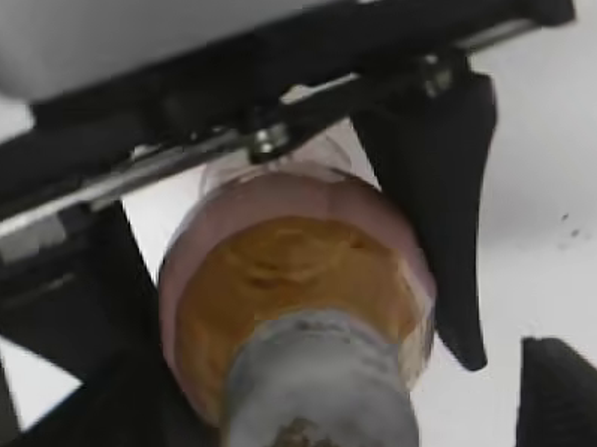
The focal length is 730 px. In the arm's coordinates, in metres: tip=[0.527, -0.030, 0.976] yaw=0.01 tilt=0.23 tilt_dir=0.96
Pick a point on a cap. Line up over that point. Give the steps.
Cap: at (320, 429)
Spot straight below the gripper: (346, 398)
Offset right in the image ≈ -0.008 m
Offset up in the image ≈ 0.010 m (as if seen from straight overhead; perspective puts the point's pixel below the landing spot)
Image right, in the arm's axes = (cos(yaw), sin(yaw)) = (cos(0.01), sin(0.01)) = (1.000, 0.010)
Image up, in the arm's axes = (-sin(yaw), cos(yaw)) = (-0.010, 1.000)
Move = offset right · image right + offset up · image up = -0.008 · (1.000, 0.010) + 0.010 · (-0.010, 1.000) = (-0.008, 0.010) m
New position = tip + move = (0.527, -0.030) + (-0.008, 0.010) = (0.519, -0.020) m
Length of the move = √((-0.008)² + 0.010²) = 0.013 m
Already lined up (within 0.02 m)? 0.013 < 0.02, so yes
